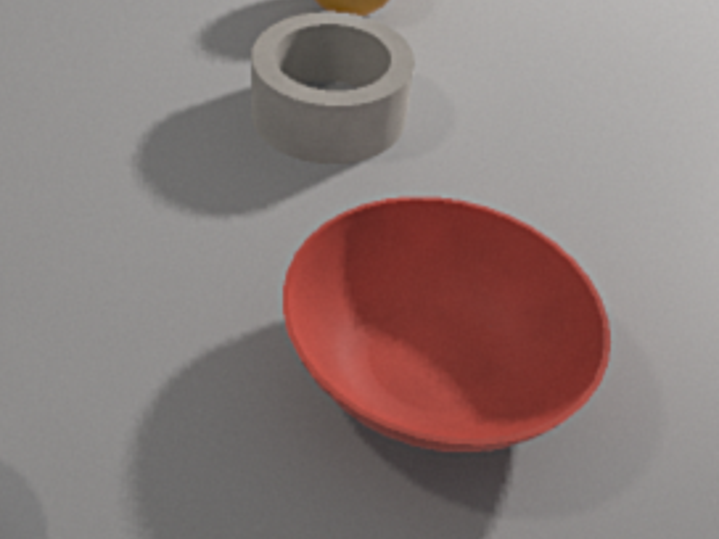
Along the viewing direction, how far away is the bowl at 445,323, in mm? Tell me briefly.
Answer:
About 547 mm.
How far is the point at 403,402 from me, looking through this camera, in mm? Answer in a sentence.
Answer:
Its depth is about 509 mm.
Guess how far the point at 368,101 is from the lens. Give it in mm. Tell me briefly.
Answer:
Roughly 603 mm.
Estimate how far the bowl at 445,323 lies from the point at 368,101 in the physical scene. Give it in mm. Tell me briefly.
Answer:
Roughly 148 mm in a straight line.
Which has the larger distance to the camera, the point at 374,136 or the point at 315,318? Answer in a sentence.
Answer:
It would be the point at 374,136.
